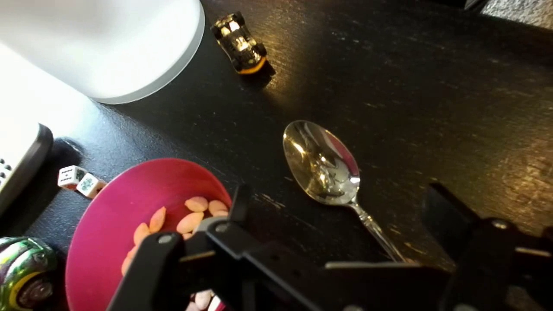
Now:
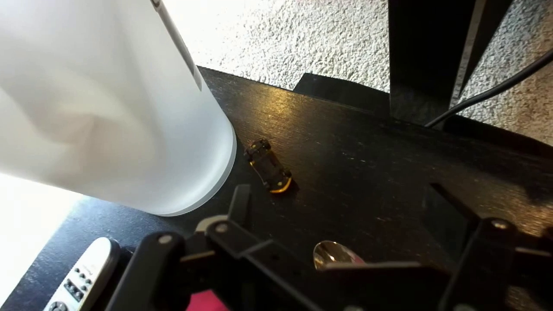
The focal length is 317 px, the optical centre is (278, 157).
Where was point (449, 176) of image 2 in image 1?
[461, 57]
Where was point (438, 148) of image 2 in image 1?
[451, 25]
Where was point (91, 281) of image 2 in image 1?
[11, 169]
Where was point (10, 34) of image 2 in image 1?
out of view
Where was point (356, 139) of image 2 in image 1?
[350, 17]
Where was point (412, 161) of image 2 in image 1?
[417, 40]
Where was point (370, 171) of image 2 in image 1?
[363, 52]
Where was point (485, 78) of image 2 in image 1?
hidden
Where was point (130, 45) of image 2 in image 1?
out of view
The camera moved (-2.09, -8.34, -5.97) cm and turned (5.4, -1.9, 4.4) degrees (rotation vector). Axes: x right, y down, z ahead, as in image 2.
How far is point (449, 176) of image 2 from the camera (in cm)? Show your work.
In image 1: (461, 57)
Lens distortion: small
With the camera's turn undone = (461, 57) rotated by (-5.4, 1.9, -4.4) degrees = (463, 74)
Shift in y = 74 - 176 = -102 px
Pixels from centre = 74 - 157 = -83 px
Depth = (focal length · move down - pixels from centre · move ahead) / shift = (317 · (-8.34) - (-83) · (-5.97)) / (-102) = (-2643.78 - 495.51) / (-102) = -3139.29 / (-102) = 30.8 cm
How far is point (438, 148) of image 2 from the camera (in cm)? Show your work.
In image 1: (451, 25)
Lens distortion: small
With the camera's turn undone = (451, 25) rotated by (-5.4, 1.9, -4.4) degrees = (449, 44)
Shift in y = 44 - 148 = -104 px
Pixels from centre = 44 - 157 = -113 px
Depth = (focal length · move down - pixels from centre · move ahead) / shift = (317 · (-8.34) - (-113) · (-5.97)) / (-104) = (-2643.78 - 674.61) / (-104) = -3318.39 / (-104) = 31.9 cm
